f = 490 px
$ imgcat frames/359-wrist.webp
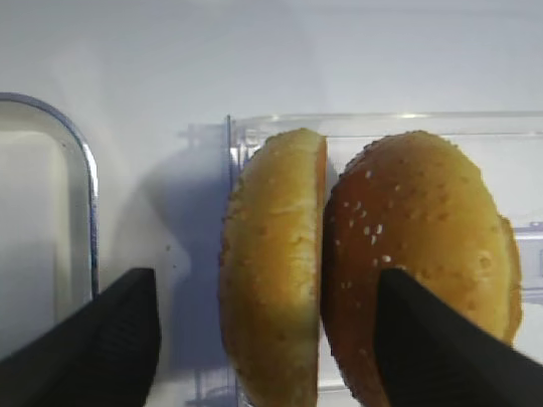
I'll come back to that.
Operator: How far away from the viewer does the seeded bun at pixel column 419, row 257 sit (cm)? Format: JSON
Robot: {"result_cm": 12.8}
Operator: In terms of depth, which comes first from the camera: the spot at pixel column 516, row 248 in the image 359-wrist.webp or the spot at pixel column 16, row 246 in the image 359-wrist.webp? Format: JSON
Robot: {"result": "spot at pixel column 516, row 248 in the image 359-wrist.webp"}
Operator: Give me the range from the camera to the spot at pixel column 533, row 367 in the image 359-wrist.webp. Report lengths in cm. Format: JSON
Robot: {"result_cm": 7.6}
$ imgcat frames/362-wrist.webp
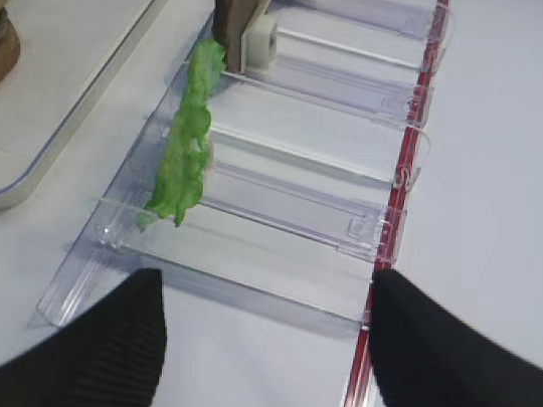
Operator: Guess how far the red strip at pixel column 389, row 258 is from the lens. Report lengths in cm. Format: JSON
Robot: {"result_cm": 31.0}
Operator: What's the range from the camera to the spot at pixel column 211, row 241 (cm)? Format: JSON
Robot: {"result_cm": 30.9}
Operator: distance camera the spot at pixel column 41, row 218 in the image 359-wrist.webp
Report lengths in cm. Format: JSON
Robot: {"result_cm": 20.0}
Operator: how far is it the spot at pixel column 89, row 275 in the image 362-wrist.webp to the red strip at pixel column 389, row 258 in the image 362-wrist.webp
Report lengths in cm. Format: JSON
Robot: {"result_cm": 18.2}
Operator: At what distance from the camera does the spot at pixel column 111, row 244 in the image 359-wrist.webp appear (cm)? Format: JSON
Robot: {"result_cm": 20.7}
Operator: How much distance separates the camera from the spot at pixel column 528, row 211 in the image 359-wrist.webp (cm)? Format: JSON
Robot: {"result_cm": 23.3}
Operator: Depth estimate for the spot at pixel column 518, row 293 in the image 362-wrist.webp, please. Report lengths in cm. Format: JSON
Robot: {"result_cm": 30.4}
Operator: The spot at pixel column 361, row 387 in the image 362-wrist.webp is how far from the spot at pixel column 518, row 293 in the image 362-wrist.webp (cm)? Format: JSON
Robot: {"result_cm": 11.7}
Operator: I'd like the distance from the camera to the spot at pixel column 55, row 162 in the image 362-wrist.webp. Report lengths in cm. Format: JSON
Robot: {"result_cm": 33.2}
